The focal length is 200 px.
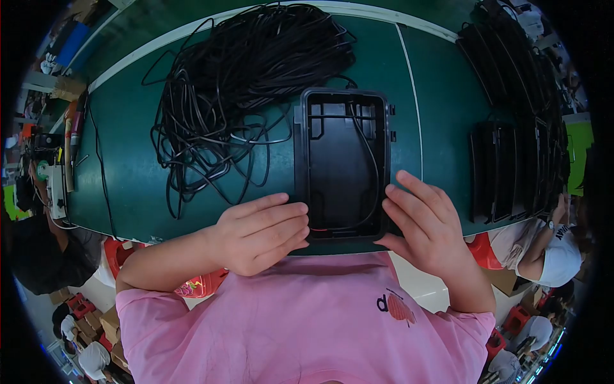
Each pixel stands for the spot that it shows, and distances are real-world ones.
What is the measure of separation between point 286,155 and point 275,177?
0.032 meters

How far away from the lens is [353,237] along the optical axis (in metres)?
0.227

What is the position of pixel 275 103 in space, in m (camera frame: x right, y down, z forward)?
(-0.035, -0.124, 0.253)

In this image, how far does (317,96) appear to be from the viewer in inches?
8.67

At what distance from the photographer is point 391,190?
0.200 m

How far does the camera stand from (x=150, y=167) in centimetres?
26.7

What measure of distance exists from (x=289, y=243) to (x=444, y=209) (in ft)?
0.564

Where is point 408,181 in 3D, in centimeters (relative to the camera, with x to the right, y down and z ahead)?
(11.4, -1.1, 18.5)

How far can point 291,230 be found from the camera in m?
0.190

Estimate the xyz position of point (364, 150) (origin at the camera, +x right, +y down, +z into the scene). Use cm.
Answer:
(8.2, -5.4, 23.6)

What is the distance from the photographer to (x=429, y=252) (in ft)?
0.546

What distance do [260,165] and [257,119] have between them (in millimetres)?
65

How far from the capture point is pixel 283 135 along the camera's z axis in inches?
10.16

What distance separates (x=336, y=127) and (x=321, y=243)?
0.142 m

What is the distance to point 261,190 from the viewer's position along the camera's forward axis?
26.8 centimetres

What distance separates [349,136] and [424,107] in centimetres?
15.5

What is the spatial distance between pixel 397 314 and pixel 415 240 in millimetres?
86

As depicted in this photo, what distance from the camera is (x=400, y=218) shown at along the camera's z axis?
0.619 ft
